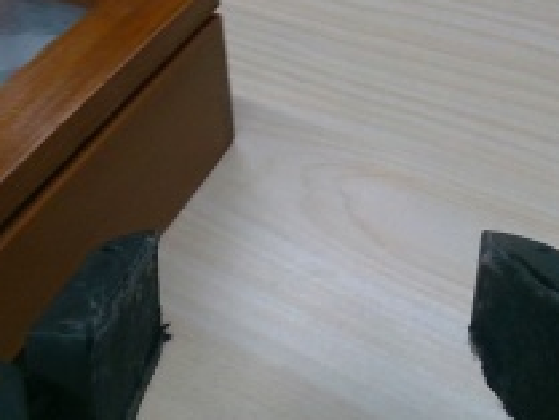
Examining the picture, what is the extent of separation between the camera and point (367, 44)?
0.25 m

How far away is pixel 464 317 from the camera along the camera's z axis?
0.17 m

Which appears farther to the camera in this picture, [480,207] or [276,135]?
[276,135]

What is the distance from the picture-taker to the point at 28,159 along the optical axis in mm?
125

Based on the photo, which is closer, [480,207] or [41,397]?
[41,397]

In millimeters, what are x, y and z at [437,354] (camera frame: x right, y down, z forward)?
(44, 40, 160)

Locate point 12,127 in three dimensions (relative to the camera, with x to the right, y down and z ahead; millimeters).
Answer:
(-61, -19, 131)

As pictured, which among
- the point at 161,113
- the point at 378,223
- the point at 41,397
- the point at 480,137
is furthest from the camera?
the point at 480,137

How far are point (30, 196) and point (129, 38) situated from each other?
0.05 metres

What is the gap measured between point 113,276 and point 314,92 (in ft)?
0.54

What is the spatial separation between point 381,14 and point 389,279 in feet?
0.45

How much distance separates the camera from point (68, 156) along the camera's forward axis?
0.14m

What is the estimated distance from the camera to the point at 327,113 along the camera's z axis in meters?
0.22

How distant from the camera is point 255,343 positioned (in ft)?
0.54

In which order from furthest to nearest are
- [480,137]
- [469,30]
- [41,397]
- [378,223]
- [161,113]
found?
[469,30] → [480,137] → [378,223] → [161,113] → [41,397]

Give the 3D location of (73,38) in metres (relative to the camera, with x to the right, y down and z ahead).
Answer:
(-0.053, -0.044, 0.151)

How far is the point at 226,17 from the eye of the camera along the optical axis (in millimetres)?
261

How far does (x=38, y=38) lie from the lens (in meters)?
0.16

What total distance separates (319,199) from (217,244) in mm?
38

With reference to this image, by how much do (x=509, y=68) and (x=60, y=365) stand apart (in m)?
0.22

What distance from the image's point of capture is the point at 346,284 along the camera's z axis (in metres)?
0.17

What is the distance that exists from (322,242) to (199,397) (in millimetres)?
62

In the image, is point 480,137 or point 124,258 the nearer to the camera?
point 124,258
